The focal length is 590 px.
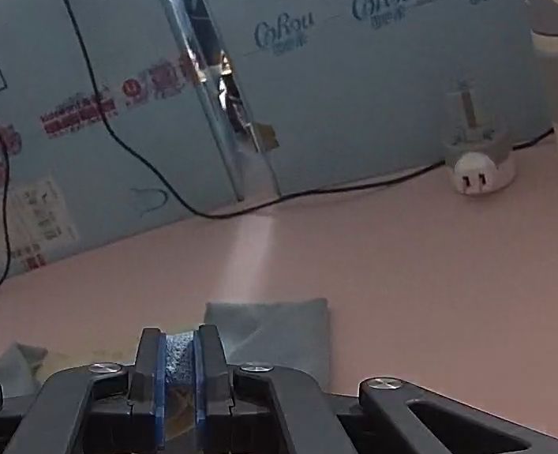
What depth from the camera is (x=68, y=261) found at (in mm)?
577

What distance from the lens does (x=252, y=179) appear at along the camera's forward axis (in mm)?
614

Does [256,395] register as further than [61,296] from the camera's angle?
No

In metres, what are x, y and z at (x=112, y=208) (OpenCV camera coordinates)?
(-0.164, -0.018, 0.568)

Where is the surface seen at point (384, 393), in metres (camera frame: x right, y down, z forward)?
(0.017, 0.026, 0.088)

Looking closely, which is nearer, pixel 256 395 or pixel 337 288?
pixel 256 395

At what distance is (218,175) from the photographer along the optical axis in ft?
1.84

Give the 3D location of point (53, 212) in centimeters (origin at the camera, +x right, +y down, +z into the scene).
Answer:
(-22.7, -1.3, 56.5)

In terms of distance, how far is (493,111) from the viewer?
430mm

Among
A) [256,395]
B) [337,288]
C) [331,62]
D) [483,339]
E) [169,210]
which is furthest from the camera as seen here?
[169,210]

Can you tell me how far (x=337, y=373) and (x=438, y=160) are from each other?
0.27 metres

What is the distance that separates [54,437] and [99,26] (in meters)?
0.49

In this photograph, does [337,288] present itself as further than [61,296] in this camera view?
No

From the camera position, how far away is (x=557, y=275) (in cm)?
32.9

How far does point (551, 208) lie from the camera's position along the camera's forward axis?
39.3 centimetres

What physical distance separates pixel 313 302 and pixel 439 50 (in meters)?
0.25

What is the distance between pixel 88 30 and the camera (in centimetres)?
49.3

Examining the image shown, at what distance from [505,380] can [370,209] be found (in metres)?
0.23

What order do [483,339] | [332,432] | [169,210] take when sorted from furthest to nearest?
[169,210]
[483,339]
[332,432]

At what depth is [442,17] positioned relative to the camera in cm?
45.7

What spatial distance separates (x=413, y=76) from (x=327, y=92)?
0.254ft

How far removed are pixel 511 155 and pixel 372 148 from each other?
0.434 ft

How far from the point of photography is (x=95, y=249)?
1.914 ft
